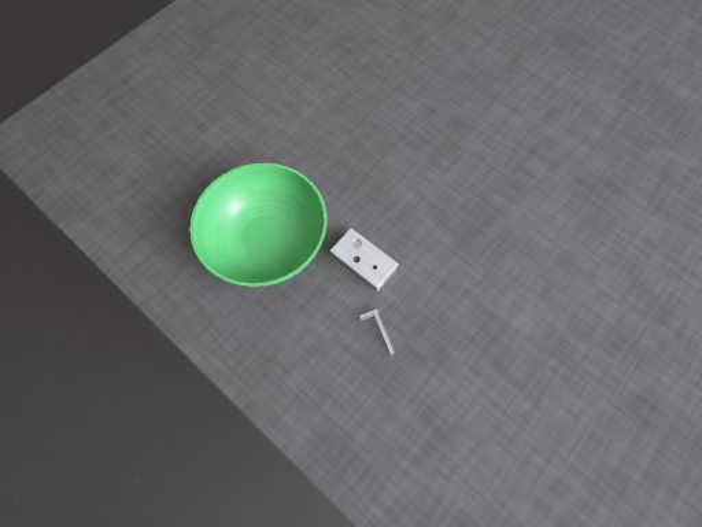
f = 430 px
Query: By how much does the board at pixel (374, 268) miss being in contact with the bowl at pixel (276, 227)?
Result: 1.6 cm
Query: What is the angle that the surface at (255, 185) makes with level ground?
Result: 53 degrees
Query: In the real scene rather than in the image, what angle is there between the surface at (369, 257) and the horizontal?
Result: 0 degrees
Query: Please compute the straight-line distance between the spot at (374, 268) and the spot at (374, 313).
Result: 5.0 cm
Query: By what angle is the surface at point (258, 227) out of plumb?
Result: 90 degrees
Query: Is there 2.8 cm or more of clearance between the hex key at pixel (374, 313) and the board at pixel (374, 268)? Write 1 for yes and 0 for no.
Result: 0
